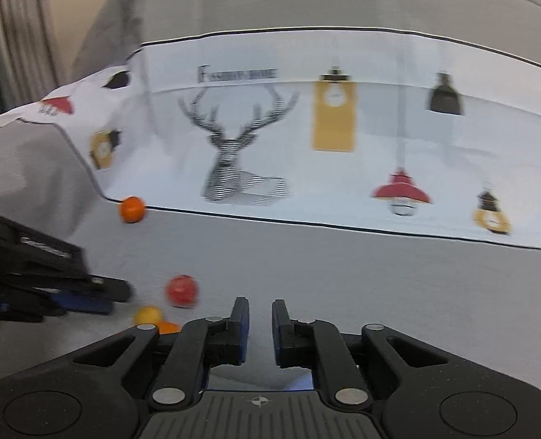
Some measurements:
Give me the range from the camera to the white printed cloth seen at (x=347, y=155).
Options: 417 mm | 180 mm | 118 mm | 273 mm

417 mm

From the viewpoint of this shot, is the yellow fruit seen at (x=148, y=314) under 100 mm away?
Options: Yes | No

No

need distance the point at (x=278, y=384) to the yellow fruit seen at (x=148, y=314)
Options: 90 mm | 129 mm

129 mm

